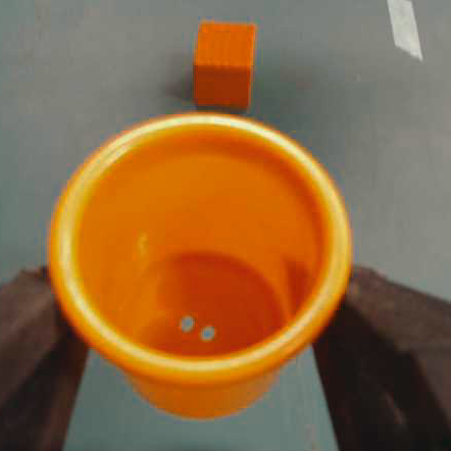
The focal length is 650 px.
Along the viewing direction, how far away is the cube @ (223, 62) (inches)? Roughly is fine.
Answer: Depth: 10 in.
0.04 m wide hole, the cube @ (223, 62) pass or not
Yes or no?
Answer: Yes
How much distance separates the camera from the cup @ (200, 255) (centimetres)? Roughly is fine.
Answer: Maybe 16 cm.
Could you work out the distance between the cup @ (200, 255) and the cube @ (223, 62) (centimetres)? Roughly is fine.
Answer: Estimated: 13 cm.
